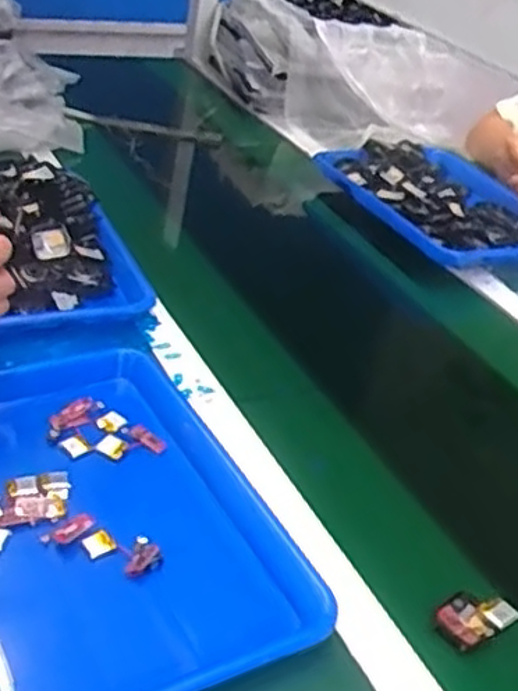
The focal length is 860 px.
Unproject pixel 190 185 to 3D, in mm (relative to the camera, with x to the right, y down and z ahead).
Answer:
(-132, -304, 1622)

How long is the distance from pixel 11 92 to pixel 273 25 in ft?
1.653

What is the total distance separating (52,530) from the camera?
1.939 feet

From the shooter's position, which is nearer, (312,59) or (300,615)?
(300,615)

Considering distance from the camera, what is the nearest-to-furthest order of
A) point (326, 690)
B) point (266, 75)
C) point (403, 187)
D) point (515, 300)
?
point (326, 690) → point (515, 300) → point (403, 187) → point (266, 75)

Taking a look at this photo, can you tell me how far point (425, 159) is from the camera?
4.151 feet

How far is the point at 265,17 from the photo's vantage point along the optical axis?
4.686 feet

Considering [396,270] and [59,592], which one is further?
[396,270]

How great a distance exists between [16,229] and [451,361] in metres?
1.017

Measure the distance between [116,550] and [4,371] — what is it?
0.649 ft

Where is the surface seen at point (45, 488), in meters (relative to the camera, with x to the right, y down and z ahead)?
(-0.154, 0.103, 0.614)

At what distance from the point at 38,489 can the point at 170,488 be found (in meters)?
0.101

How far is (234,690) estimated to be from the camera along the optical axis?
519 mm

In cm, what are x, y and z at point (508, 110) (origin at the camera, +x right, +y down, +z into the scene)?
(40.6, -38.2, 140.3)

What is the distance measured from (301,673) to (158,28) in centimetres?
184.9

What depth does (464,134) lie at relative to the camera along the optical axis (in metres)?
1.467

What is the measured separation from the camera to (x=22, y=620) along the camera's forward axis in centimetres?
54.6

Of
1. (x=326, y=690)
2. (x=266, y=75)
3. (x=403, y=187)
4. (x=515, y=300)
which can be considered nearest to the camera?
(x=326, y=690)

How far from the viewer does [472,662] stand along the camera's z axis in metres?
0.583

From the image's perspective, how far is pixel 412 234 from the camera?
105.7 centimetres

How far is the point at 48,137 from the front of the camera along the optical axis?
3.601 feet

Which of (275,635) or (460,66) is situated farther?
(460,66)

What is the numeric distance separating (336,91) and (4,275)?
0.892 m
